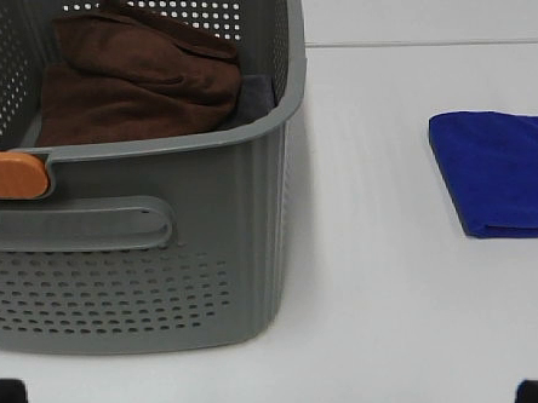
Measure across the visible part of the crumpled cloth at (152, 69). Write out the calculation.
Actual size ≈ 17.0 cm
Opposite edges: (44, 75), (239, 66)
Size in pixels = sqrt((239 - 44)^2 + (75 - 66)^2) = 195 px
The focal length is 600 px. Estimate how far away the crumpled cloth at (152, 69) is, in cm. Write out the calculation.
Distance from the camera = focal length * actual size / size in pixels = 600 * 17.0 / 195 = 52.3 cm
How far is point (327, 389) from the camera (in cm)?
37.4
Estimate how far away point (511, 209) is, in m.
0.45
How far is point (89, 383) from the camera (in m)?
0.38
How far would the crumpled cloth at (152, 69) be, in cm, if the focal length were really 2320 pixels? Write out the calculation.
Distance from the camera = focal length * actual size / size in pixels = 2320 * 17.0 / 195 = 202.3 cm
